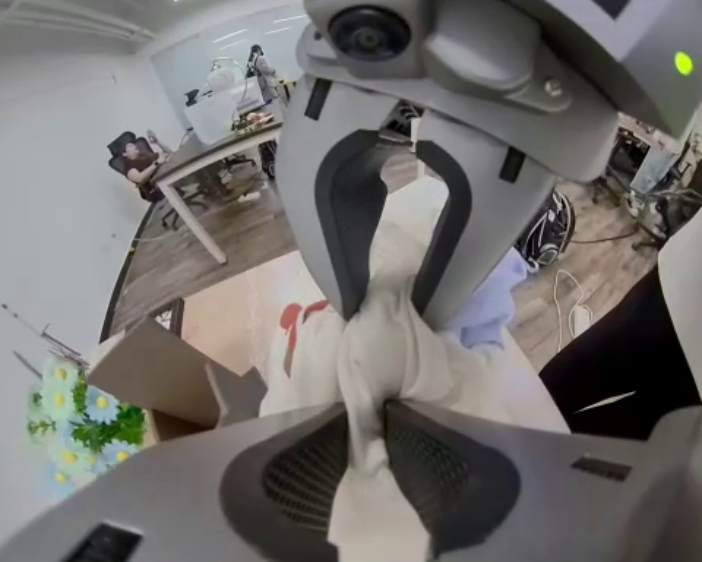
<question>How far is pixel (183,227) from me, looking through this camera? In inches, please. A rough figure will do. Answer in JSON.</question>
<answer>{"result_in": 75}</answer>
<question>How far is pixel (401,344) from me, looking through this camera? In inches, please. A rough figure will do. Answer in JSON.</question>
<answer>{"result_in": 4}</answer>
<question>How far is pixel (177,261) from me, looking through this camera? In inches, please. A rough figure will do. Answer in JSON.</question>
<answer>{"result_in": 64}</answer>
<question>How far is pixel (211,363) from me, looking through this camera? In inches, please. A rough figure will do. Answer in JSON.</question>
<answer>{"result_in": 6}</answer>
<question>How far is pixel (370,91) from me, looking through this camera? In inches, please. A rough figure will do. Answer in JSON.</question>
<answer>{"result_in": 3}</answer>
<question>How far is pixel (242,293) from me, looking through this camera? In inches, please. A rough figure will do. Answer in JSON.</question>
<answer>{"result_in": 13}</answer>
